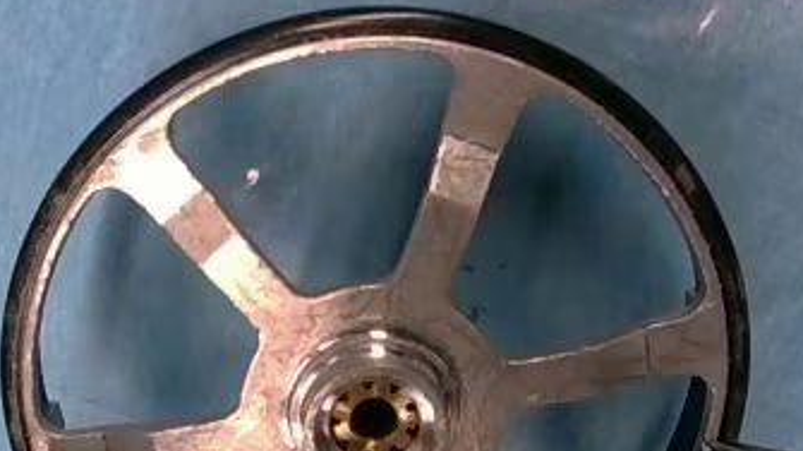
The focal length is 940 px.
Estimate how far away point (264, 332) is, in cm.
9.8
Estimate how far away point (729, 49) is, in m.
0.110
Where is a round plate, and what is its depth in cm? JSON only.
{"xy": [375, 413], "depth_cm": 9.9}
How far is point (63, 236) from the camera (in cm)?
10.1
